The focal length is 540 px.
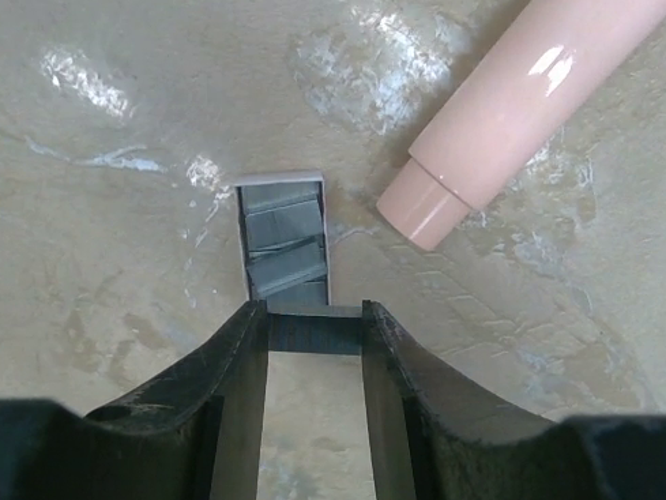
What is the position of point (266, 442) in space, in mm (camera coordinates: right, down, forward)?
(-28, 80, 224)

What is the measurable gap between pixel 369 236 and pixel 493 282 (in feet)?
0.170

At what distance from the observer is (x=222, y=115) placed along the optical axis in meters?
0.179

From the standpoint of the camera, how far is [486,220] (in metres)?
0.198

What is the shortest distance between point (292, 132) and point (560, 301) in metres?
0.122

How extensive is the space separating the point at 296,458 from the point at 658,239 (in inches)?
6.64

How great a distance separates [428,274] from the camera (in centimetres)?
20.3

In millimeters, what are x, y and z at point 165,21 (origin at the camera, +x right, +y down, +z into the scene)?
(-54, -73, 169)

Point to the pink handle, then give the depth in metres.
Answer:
(541, 63), 0.154 metres

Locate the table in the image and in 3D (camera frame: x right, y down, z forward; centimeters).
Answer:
[37,211], at (-10.5, -1.3, 18.6)

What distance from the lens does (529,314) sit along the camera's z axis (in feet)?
0.693

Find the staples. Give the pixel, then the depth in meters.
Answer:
[282,240], 0.186 meters

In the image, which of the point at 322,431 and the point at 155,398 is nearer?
the point at 155,398

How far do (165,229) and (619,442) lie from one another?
177mm

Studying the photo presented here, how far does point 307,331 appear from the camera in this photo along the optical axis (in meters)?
0.151

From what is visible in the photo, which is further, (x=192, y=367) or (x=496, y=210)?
(x=496, y=210)

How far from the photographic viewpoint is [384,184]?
0.191 meters

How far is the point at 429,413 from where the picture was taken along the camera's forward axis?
0.072 meters

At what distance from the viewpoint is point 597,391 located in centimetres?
22.5

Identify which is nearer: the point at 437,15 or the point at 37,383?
the point at 437,15
